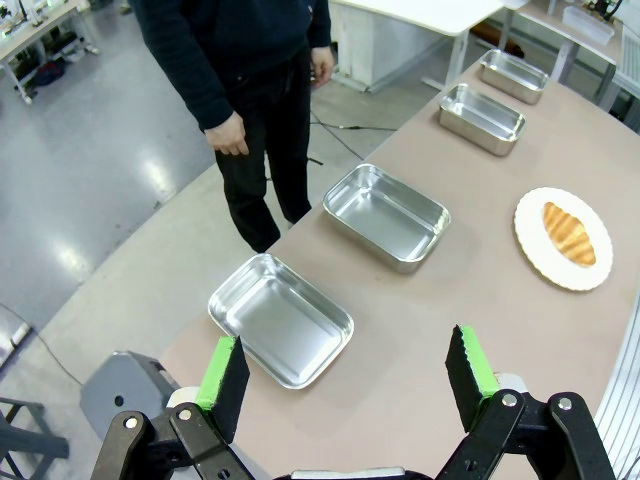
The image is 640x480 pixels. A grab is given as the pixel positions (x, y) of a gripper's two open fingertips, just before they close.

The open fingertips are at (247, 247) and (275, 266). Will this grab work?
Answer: No

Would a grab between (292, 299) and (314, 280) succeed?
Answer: Yes

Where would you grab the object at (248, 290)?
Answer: [[278, 292], [302, 267]]

